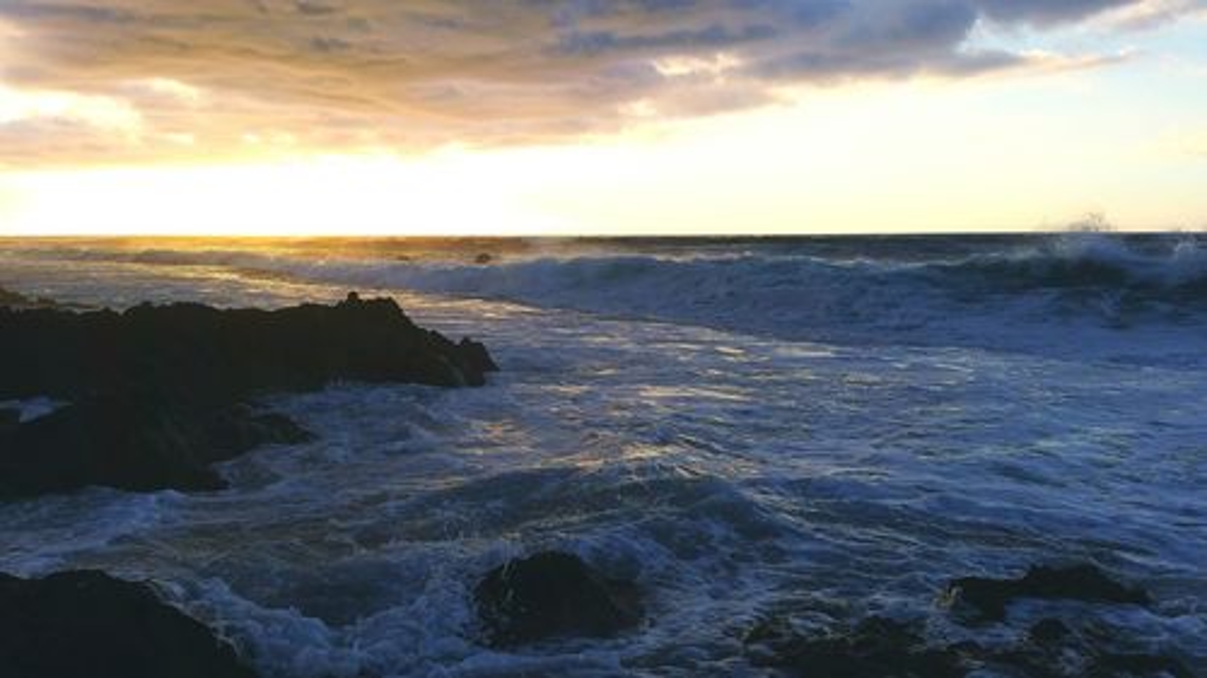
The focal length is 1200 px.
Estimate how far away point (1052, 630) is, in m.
5.371
